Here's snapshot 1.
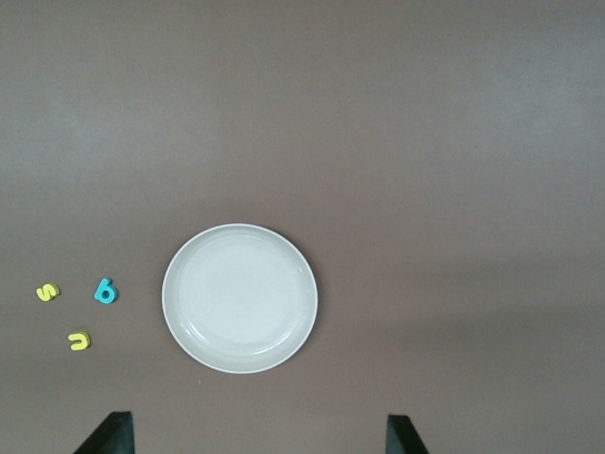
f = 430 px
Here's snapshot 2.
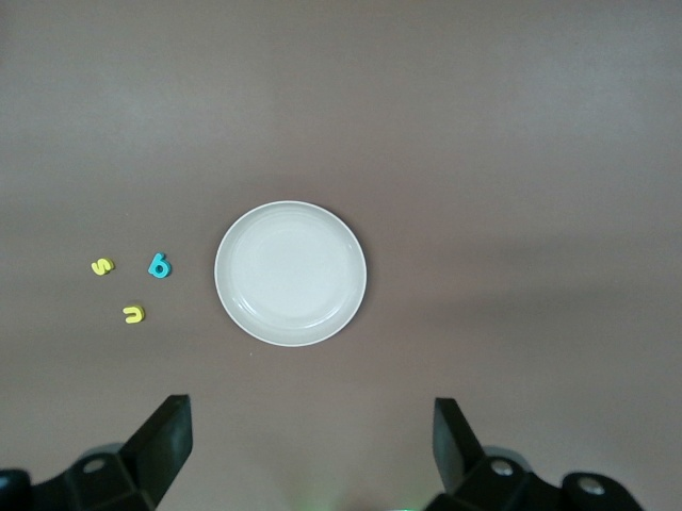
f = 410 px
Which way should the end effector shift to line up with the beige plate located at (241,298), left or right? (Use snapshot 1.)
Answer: For the beige plate located at (241,298), it's left.
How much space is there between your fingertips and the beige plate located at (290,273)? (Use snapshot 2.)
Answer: roughly 0.403m
